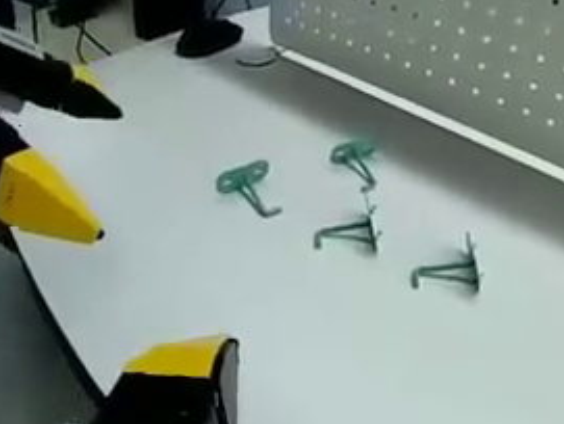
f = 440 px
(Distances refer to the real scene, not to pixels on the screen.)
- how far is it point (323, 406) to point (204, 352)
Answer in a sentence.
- Point (204, 352) lies at a distance from point (323, 406) of about 13.4 cm.
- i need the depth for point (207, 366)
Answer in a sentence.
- The range from the camera to point (207, 366) is 9.9 cm.
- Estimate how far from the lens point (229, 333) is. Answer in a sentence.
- From where the picture was taken, point (229, 333) is about 25.2 cm away.
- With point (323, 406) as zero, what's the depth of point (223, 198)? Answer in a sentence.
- The extra depth of point (223, 198) over point (323, 406) is 12.7 cm.
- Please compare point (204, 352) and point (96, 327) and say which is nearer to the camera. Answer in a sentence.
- Checking point (204, 352) against point (96, 327), the one with less depth is point (204, 352).
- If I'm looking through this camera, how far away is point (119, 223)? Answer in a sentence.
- Point (119, 223) appears at a camera distance of 32.3 cm.
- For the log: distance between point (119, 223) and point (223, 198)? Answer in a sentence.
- The distance separating point (119, 223) and point (223, 198) is roughly 8.5 cm.
